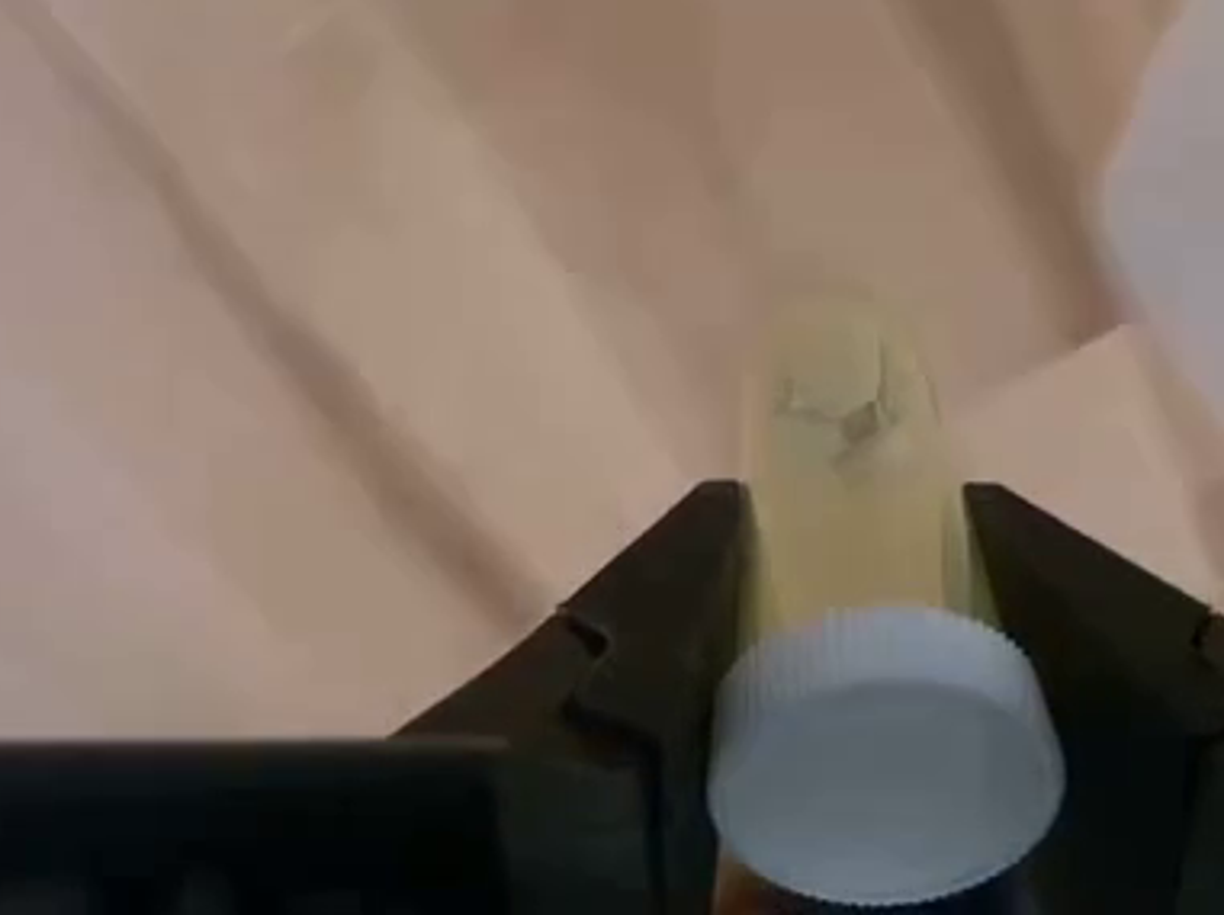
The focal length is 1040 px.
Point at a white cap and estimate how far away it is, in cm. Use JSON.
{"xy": [888, 759], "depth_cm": 7.3}
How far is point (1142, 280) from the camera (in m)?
0.20
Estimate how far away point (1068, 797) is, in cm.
7.9
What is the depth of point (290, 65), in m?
0.17
